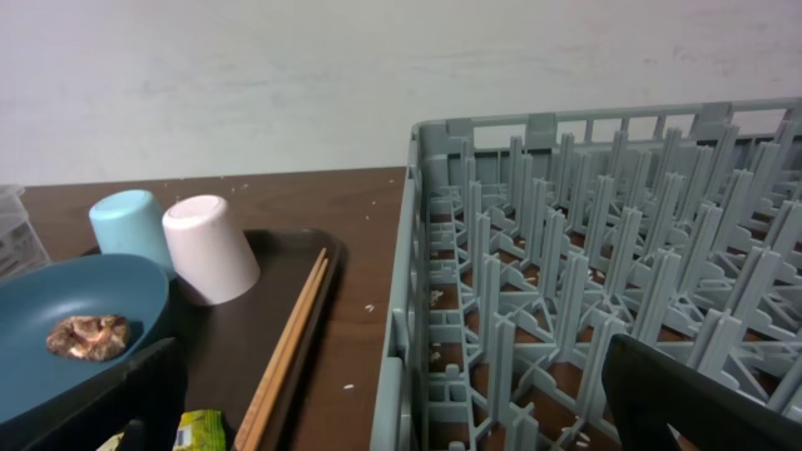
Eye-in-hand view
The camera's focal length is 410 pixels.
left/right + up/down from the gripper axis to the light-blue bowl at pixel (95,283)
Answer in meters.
left 0.278 m, down 0.132 m
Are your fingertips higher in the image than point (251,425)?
yes
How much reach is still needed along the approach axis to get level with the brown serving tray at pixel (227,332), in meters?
0.200 m
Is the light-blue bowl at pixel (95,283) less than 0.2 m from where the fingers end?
no
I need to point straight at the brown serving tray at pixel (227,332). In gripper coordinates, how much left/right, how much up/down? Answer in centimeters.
left 14.5 cm, down 15.4 cm
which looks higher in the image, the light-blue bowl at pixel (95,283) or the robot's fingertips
the light-blue bowl at pixel (95,283)
